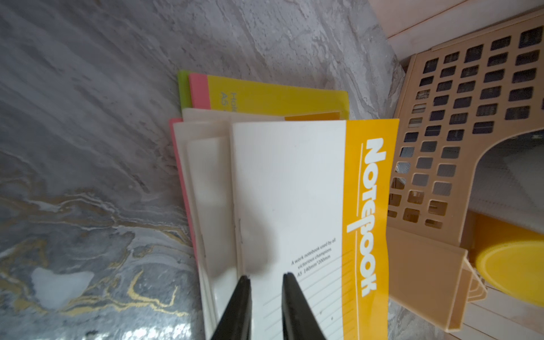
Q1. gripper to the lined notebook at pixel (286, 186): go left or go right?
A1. Right.

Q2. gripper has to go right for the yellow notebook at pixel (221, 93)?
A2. No.

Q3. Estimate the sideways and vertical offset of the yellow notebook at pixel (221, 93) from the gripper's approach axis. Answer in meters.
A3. 0.027 meters to the left, 0.076 meters up.

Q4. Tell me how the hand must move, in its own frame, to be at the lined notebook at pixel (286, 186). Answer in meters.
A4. 0.010 meters to the right, 0.035 meters up, 0.029 meters forward.

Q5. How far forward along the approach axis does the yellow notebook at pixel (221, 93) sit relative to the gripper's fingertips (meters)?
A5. 0.061 meters.

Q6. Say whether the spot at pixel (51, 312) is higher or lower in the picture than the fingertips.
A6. Lower.

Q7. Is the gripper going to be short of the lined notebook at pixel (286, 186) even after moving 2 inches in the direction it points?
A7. No.

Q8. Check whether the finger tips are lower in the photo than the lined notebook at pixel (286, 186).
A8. Yes.

